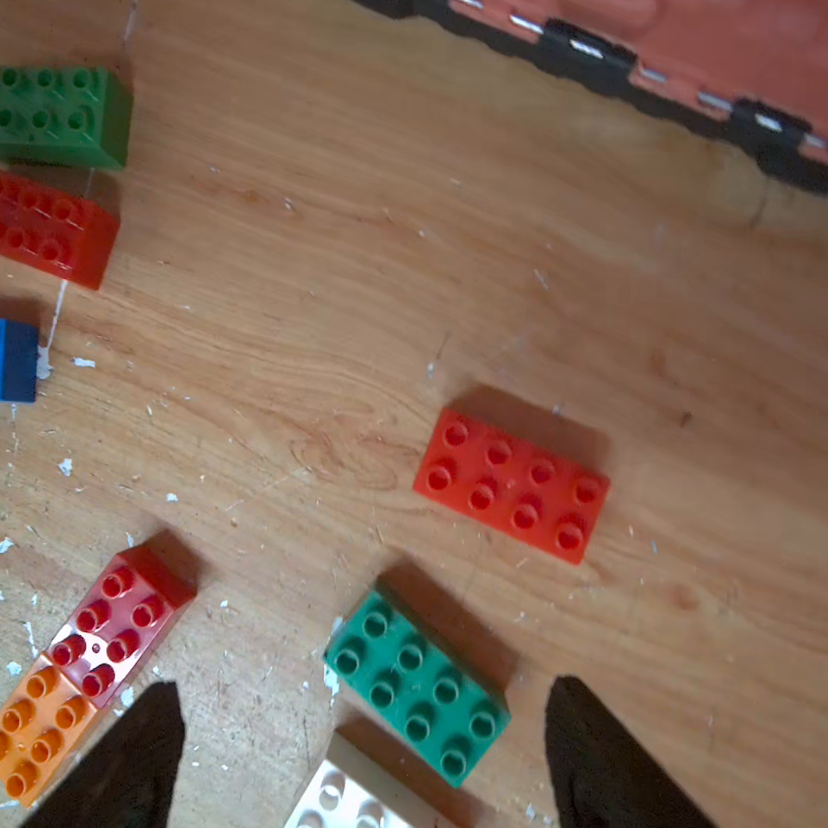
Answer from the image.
Input: How much lateral travel brings the tool tip in line with the red lego brick at pixel (524, 491)?
1) right 5.6 centimeters
2) left 5.6 centimeters
Output: 1
Input: What side-to-side motion aligns the claw with the red-orange studded plastic brick at pixel (123, 619)?
1) right 9.7 centimeters
2) left 9.7 centimeters
Output: 2
Input: I'm the arm. In my wrist camera, how far is the dark green brick at pixel (446, 712) above or below where I'm pointing?
1) up 8.7 centimeters
2) down 8.7 centimeters
Output: 2
